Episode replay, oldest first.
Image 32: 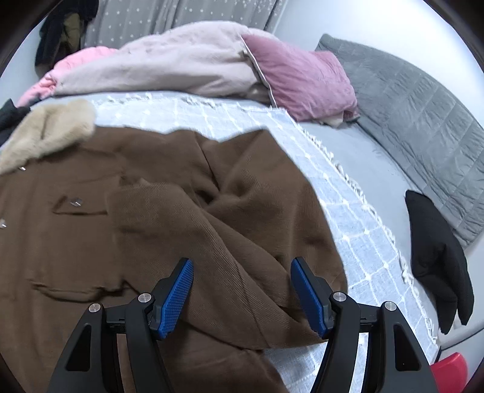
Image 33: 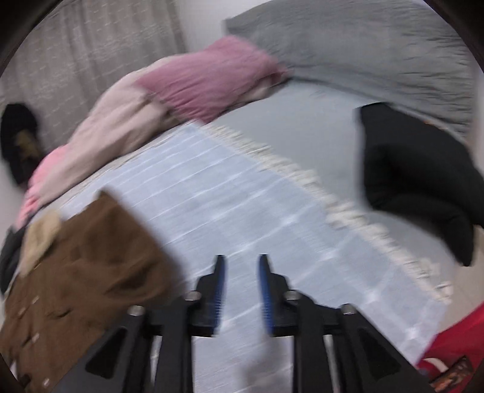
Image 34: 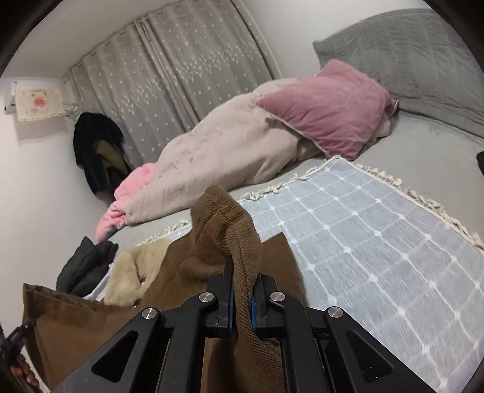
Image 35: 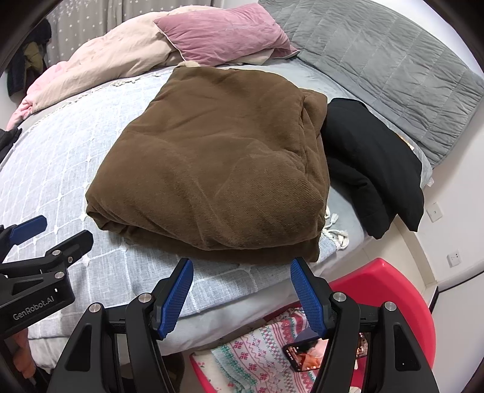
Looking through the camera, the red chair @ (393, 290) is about 15 centimetres away.
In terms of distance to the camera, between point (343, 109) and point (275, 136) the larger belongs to point (343, 109).
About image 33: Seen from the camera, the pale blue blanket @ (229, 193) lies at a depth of 31 centimetres.
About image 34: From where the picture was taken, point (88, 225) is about 138 centimetres away.
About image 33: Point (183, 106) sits 58 centimetres from the camera.
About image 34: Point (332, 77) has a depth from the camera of 56 centimetres.
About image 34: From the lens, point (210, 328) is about 6 centimetres away.
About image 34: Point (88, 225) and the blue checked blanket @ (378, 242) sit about 207 centimetres from each other.
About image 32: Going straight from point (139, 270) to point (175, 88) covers 59 centimetres.
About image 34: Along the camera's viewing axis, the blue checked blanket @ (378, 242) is 25 centimetres out.
